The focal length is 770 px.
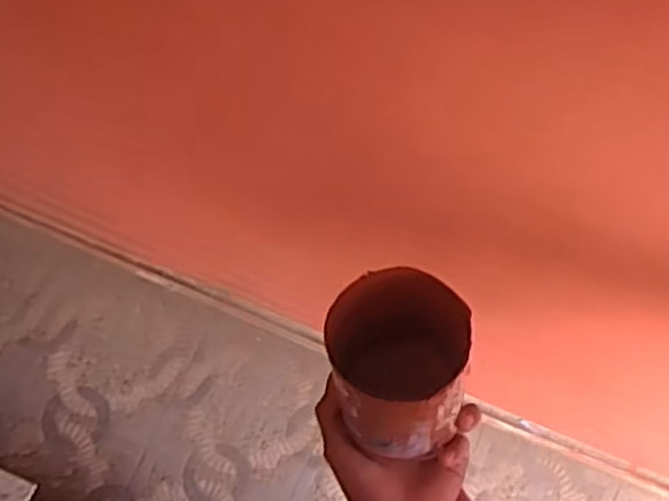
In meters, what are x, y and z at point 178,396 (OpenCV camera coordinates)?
(-0.388, 0.389, 2.054)

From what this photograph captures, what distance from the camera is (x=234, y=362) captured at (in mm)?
2047

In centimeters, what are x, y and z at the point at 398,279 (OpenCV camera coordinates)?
(3.9, 1.9, 45.6)

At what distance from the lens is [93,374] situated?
6.831 ft

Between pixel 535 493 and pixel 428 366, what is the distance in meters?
1.616

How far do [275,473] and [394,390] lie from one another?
5.329 ft

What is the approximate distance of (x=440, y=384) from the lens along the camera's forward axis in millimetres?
425

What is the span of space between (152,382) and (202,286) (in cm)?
32.4

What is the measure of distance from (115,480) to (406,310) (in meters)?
1.744

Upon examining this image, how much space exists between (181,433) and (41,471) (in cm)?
32.8

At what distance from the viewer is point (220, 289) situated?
2.275 m

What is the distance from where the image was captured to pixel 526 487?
188.8cm

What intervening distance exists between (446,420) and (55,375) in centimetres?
175.9

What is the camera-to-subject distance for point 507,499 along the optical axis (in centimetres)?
188.2

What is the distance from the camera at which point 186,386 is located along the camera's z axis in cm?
205.3

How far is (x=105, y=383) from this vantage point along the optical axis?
207.6 cm

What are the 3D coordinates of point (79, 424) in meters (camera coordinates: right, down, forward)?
(-0.624, 0.451, 2.036)

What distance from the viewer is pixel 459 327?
1.439 ft
